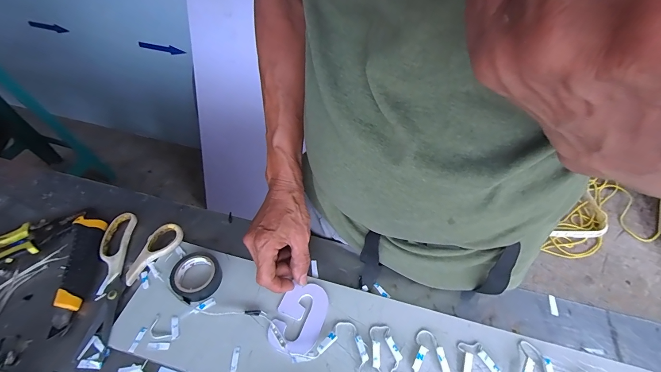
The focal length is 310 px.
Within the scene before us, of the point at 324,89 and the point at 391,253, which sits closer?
the point at 324,89

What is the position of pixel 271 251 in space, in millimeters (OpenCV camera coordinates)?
(-67, 75, 353)

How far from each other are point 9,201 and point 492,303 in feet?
2.326

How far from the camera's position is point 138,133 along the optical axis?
1.580 meters

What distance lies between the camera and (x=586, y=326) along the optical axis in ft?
1.232

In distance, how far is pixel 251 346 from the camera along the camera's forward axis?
351 mm

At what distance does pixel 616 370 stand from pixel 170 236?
576mm

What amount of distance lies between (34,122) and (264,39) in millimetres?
1533

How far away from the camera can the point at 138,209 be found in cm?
46.9

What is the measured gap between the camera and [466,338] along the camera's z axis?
0.361 m

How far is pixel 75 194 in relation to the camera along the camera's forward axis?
48.1 cm

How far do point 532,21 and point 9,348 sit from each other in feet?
1.755

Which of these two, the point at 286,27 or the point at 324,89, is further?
the point at 286,27

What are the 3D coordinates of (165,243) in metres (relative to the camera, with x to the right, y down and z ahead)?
(-0.234, 0.081, 0.436)

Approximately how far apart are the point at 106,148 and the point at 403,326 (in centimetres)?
160.2

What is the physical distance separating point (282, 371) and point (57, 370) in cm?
24.4

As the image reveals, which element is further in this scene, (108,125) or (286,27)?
(108,125)

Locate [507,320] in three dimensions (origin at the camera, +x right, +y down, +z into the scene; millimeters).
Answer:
(217, 165, 377)

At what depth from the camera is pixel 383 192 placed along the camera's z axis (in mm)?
261

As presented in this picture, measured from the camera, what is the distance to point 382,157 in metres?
0.237

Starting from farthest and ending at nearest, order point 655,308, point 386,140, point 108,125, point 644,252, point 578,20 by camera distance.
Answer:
point 108,125, point 644,252, point 655,308, point 386,140, point 578,20

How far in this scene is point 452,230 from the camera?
0.259 meters

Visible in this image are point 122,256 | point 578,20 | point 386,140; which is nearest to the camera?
point 578,20
